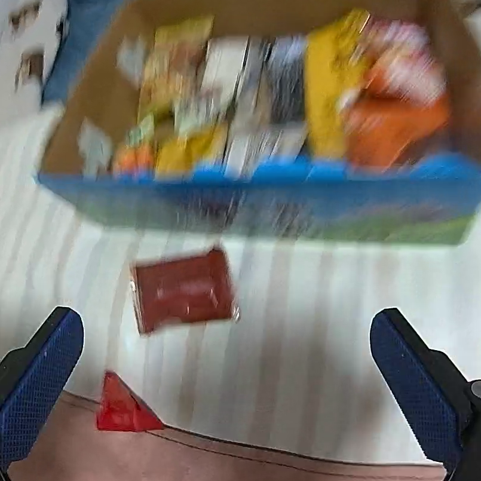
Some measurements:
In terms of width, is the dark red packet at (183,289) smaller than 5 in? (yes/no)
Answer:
yes
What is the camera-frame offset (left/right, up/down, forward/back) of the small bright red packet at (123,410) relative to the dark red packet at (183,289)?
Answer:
left: 1.9 in; down: 3.9 in; back: 1.2 in
